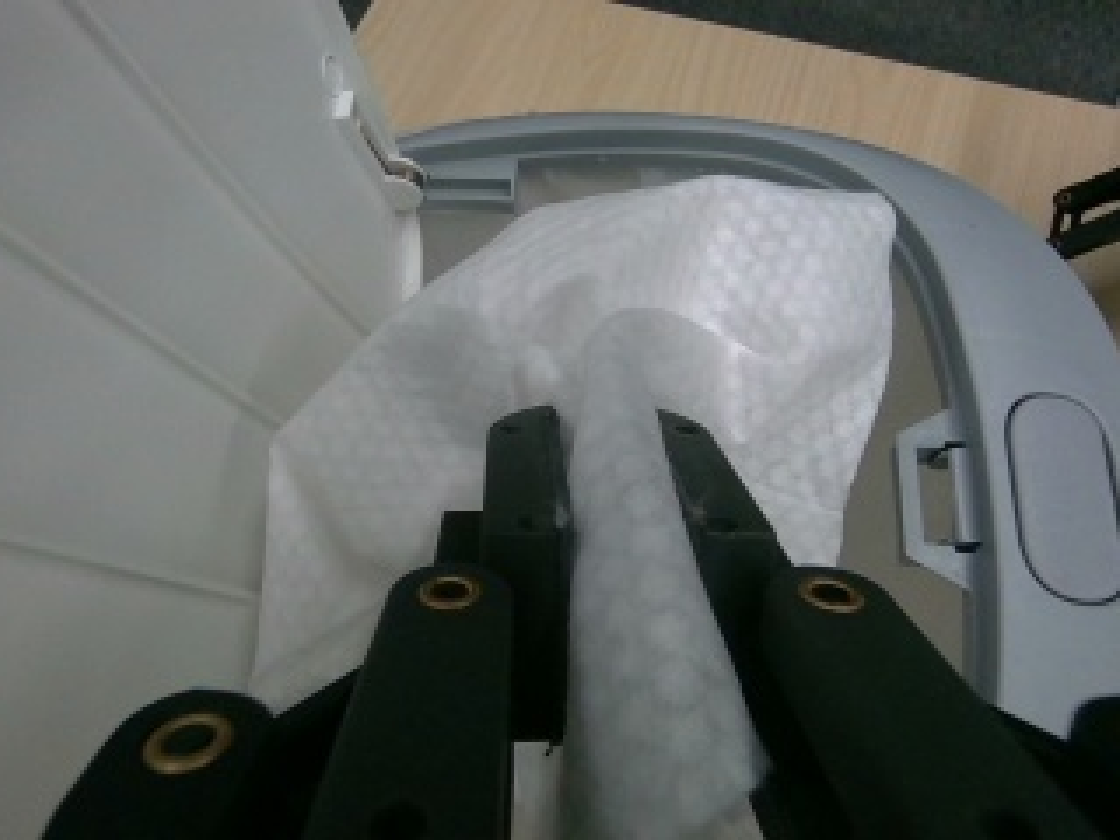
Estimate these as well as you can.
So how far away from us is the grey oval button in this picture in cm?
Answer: Around 14.3 cm
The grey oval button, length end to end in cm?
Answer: Around 4.0 cm
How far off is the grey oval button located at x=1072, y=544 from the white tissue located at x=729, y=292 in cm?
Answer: Around 8.1 cm
